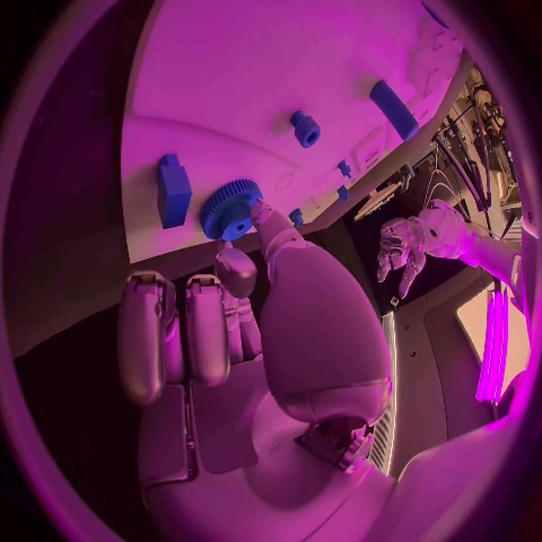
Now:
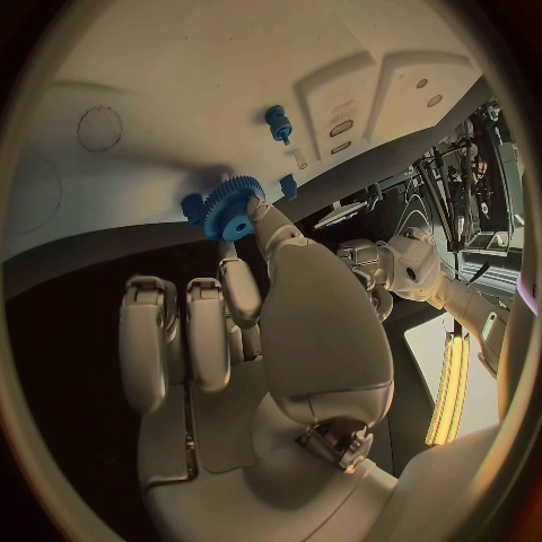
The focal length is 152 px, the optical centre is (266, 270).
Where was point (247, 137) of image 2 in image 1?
[328, 174]
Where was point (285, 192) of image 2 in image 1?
[341, 197]
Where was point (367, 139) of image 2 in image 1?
[386, 150]
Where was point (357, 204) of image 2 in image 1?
[392, 187]
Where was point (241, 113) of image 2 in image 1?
[328, 167]
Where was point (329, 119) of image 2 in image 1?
[364, 155]
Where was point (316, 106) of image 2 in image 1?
[359, 154]
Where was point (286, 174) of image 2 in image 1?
[341, 185]
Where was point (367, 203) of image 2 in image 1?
[401, 183]
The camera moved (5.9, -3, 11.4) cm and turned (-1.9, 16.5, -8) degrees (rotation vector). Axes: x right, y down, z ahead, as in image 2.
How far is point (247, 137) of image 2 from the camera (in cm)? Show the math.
Match in image 1: (328, 174)
Lens distortion: too large to triangulate
Estimated depth ≈ 9.4 cm
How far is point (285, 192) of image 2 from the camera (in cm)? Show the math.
Match in image 1: (341, 197)
Lens distortion: too large to triangulate
Estimated depth ≈ 18.2 cm
